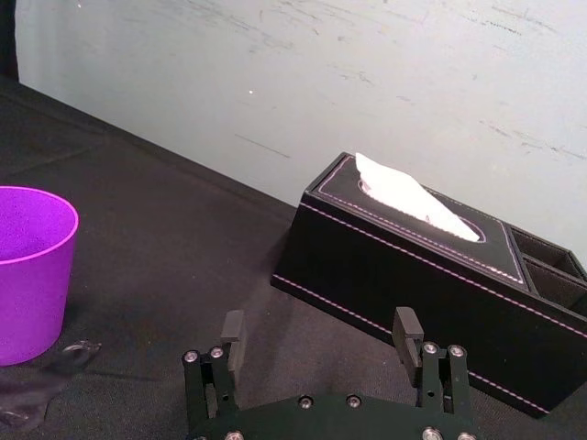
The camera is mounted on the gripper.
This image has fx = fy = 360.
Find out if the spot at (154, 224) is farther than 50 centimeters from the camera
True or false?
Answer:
false
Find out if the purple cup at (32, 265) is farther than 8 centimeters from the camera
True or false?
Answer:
true
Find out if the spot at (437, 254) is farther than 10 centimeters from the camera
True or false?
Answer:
true
